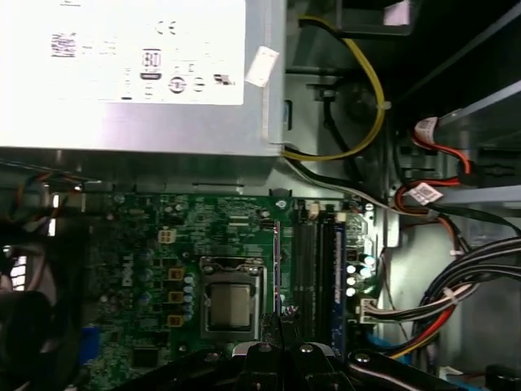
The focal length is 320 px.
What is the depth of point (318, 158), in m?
0.236
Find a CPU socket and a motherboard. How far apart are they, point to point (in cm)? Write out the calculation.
CPU socket: at (234, 281), depth ≈ 25.6 cm
Motherboard: at (189, 268), depth ≈ 26.1 cm
Gap across the image ≈ 3.8 cm
Depth gap = 26.1 − 25.6 = 0.5 cm
Distance = √(gap across the image² + depth gap²) = √(3.8² + 0.5²) = 3.8 cm
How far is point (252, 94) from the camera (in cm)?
12.4
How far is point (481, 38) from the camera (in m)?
0.173
